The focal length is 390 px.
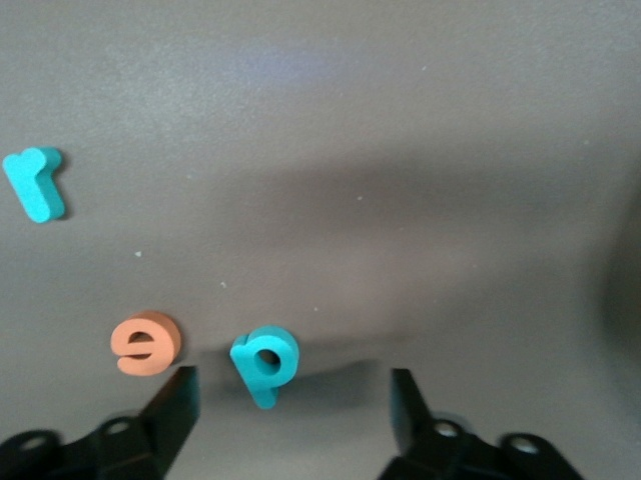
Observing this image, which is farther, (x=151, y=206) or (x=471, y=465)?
(x=151, y=206)

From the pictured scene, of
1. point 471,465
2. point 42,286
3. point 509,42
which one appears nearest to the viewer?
point 471,465

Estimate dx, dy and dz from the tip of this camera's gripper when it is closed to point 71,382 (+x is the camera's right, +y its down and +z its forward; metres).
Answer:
(-0.097, 0.001, 0.001)

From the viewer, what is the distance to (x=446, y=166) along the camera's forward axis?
0.143m

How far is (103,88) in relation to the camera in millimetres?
137

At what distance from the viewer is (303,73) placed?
0.135 metres

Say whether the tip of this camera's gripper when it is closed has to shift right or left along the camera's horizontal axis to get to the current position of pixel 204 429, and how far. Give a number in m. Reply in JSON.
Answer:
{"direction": "left", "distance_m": 0.041}

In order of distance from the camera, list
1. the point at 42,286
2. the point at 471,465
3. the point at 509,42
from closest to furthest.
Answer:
the point at 471,465, the point at 509,42, the point at 42,286

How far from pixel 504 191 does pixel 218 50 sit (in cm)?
11.5

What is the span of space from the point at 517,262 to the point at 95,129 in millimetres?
167

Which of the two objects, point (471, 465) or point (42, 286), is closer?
point (471, 465)

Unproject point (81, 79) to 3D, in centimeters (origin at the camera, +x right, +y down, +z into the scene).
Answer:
(-8.6, -5.8, 13.6)

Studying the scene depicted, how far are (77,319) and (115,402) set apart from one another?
0.041 m

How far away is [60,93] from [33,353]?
0.107 metres

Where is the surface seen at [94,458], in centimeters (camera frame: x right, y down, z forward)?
(-6.0, 5.7, 10.0)

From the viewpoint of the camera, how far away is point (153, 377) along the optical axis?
0.539 ft

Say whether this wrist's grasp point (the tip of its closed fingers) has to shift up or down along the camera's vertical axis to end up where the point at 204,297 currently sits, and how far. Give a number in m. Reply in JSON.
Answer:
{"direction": "up", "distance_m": 0.037}

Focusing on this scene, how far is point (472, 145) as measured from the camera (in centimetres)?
14.1

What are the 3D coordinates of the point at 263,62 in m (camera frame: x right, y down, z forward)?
(-0.021, -0.063, 0.135)

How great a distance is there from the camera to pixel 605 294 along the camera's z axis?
15.4cm

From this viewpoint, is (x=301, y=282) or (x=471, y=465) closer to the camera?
(x=471, y=465)

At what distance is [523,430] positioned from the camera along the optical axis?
6.65 inches

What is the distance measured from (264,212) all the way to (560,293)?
0.121 metres

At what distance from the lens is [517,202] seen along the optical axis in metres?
0.145

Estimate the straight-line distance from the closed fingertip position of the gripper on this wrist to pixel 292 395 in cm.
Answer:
0.7

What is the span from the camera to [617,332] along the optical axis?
157mm

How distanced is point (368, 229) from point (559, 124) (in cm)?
7.8
